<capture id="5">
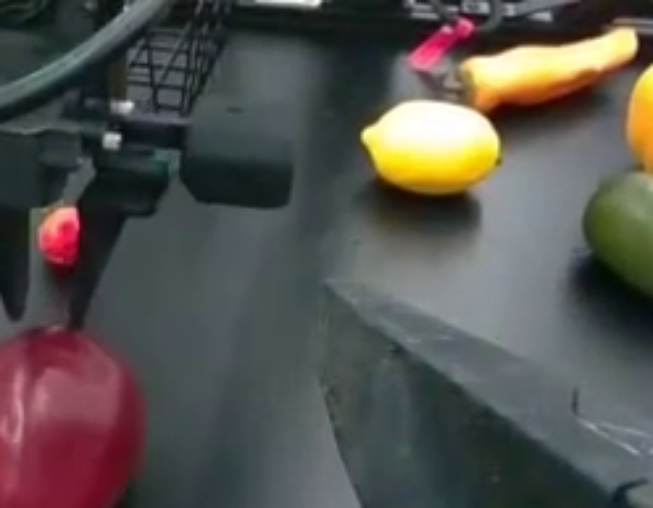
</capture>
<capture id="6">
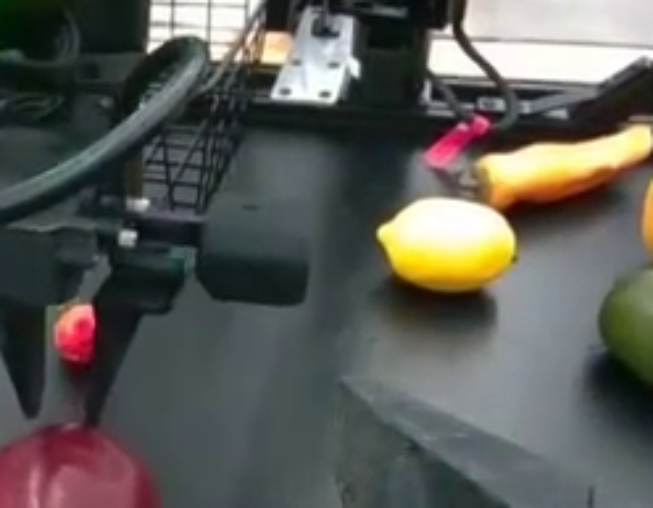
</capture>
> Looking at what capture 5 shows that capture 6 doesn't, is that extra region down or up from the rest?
Down
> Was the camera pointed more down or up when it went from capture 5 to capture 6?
Up
